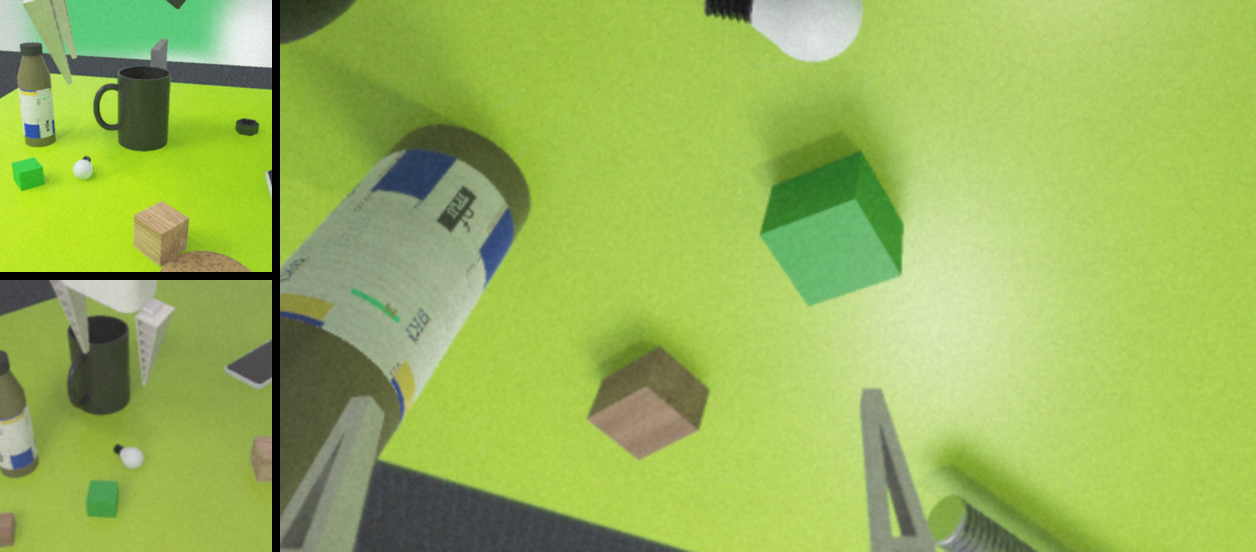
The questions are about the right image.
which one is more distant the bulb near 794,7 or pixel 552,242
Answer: Pixel 552,242
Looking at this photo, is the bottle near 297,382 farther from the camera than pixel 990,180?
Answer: No
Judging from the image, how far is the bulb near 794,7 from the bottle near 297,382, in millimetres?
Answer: 139 millimetres
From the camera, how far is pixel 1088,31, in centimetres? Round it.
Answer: 22 centimetres
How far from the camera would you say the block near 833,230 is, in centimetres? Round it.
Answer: 24 centimetres
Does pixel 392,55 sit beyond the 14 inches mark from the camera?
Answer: No
